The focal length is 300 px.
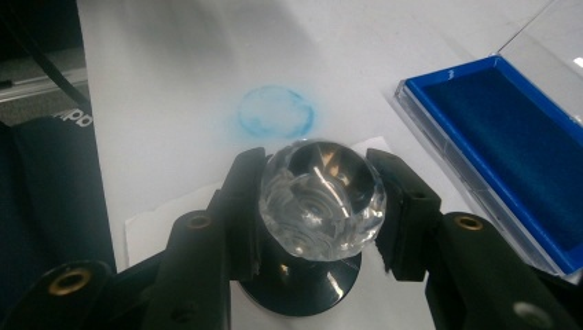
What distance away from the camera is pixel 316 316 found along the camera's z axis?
0.436 ft

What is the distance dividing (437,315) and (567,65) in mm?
285

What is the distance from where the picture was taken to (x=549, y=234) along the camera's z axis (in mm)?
146

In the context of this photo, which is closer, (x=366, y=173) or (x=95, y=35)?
(x=366, y=173)

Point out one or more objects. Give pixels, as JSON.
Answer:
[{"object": "paper", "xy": [171, 212]}]

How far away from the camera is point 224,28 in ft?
0.774

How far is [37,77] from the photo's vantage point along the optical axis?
3.301 feet

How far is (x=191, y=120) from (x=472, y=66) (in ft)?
0.642

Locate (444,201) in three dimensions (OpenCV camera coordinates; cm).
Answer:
(8.7, 2.1, 16.8)

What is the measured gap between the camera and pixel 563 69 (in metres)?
0.240

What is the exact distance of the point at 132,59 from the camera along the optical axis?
0.210 metres

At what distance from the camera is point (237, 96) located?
7.82 inches

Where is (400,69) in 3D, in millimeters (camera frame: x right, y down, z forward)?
(83, -72, 225)

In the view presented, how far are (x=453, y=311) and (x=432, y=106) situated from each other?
152mm

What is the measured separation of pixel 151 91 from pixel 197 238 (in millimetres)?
162

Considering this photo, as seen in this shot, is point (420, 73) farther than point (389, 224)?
Yes

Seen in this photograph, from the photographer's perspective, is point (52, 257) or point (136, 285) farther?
point (52, 257)

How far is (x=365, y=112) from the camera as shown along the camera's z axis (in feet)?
0.656
